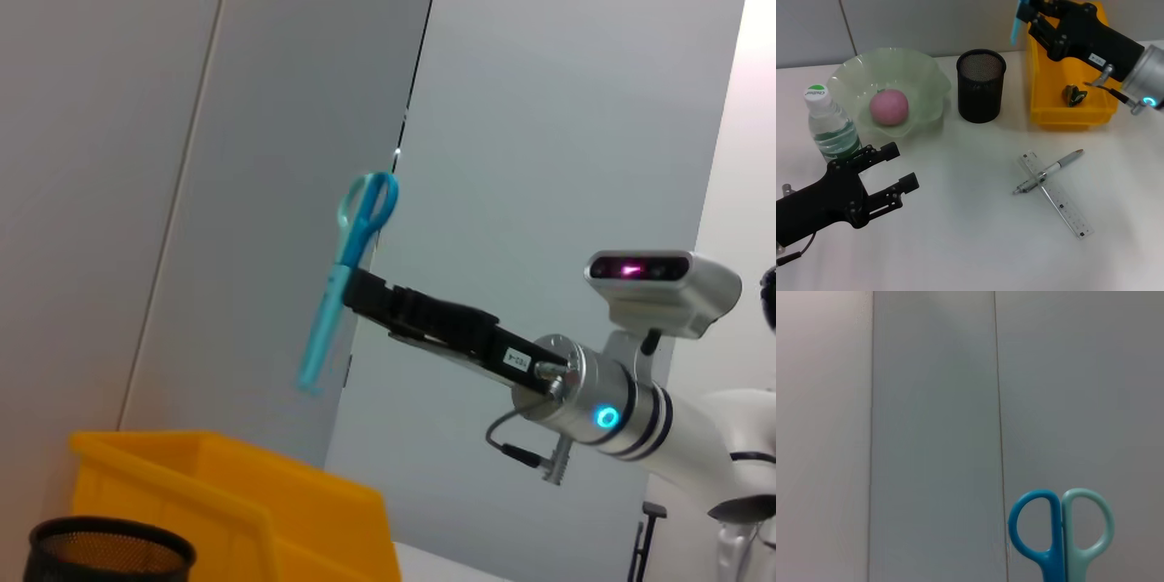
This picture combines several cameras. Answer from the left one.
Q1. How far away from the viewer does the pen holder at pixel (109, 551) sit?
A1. 417 mm

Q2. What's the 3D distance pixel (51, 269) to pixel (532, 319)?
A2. 594 mm

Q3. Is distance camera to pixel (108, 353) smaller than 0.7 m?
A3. yes

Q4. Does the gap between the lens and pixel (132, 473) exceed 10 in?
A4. yes

